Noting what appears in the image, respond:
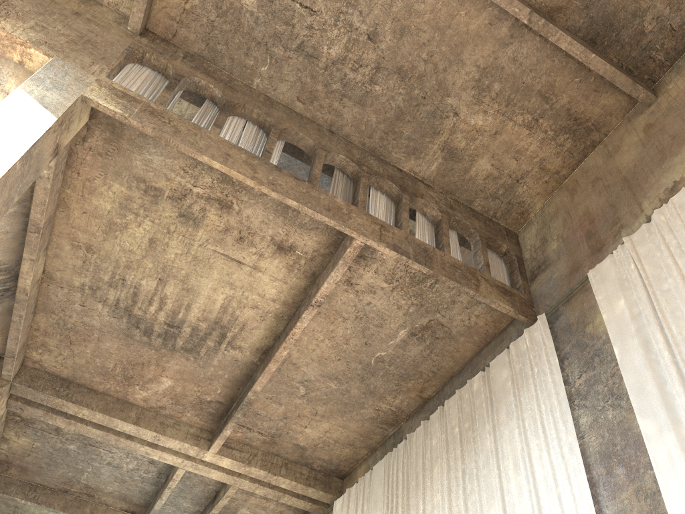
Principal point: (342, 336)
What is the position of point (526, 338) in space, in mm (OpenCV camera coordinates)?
(3167, 31, 10101)

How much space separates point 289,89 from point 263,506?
1124 cm

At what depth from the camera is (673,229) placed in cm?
799

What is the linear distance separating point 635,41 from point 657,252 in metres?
3.94

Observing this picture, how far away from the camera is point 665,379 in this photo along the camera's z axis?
7.22 meters

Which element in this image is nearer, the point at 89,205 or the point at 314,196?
the point at 314,196

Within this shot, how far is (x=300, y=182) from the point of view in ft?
30.8

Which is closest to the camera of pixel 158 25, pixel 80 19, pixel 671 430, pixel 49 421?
pixel 671 430

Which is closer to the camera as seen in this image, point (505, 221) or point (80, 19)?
point (80, 19)

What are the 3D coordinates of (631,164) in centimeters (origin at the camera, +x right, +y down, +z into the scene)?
(478, -285, 972)

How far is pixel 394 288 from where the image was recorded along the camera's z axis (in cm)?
1074

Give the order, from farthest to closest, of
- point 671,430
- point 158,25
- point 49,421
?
1. point 49,421
2. point 158,25
3. point 671,430

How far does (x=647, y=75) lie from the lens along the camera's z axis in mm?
9917

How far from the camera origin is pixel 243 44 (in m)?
10.1

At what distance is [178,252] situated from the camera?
10.6 metres

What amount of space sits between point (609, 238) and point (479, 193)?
9.91 feet

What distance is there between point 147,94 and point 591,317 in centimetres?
784

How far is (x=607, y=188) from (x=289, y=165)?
7.09m

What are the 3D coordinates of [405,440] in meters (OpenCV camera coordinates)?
(1.36, 2.26, 12.77)

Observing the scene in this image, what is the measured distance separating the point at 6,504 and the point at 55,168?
13.1m

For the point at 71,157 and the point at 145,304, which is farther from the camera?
the point at 145,304

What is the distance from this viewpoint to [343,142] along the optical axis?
36.0ft

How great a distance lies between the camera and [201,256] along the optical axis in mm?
10587
